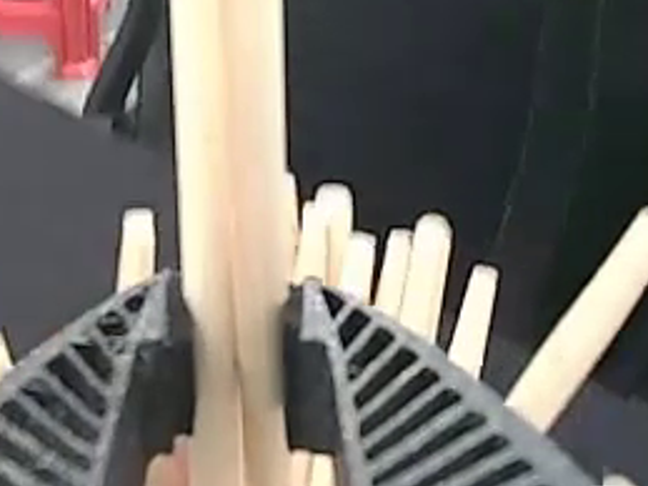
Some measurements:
Tell me the distance from the camera to pixel [108, 246]. I need it in cm. Reply in plain English.
The camera is separated from pixel [108, 246] by 44.7 centimetres.
From the camera's point of view, is pixel [261, 101] or pixel [51, 204] farther away? Reply in plain English.
Comparing pixel [261, 101] and pixel [51, 204], the more distant object is pixel [51, 204].
Has pixel [268, 306] got more than 22 centimetres of space between it and the camera?
Nope
